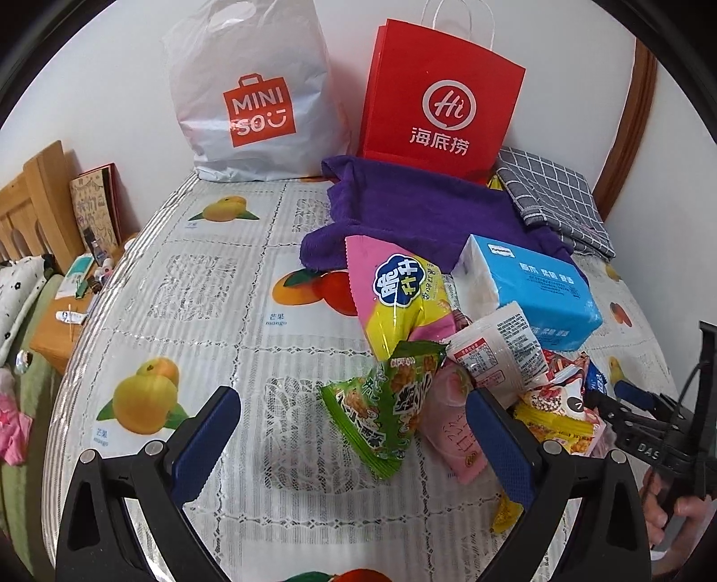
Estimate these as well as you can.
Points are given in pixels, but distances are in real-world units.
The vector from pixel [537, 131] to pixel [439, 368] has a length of 616 millimeters.
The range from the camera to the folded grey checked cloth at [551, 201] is 393 millimeters.
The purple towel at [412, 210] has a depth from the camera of 350 millimeters.
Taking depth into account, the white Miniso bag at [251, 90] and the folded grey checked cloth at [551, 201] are 530 millimeters apart.
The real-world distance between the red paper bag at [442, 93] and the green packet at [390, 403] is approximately 406 millimeters.
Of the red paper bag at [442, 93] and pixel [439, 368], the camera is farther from the red paper bag at [442, 93].
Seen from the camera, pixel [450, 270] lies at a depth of 271 millimeters.
